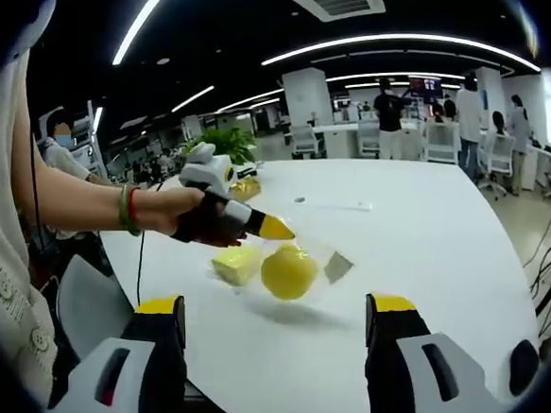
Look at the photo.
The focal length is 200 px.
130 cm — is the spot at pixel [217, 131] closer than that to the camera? Yes.
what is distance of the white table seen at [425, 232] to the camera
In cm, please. Depth: 38.1 cm.
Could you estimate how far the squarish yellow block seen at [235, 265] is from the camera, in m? Close to 0.379 m.
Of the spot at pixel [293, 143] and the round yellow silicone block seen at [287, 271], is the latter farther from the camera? No.
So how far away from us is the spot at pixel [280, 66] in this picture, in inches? Close to 180.5 in.
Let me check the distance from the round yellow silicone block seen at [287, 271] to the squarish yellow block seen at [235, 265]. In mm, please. Around 160 mm, point to point.
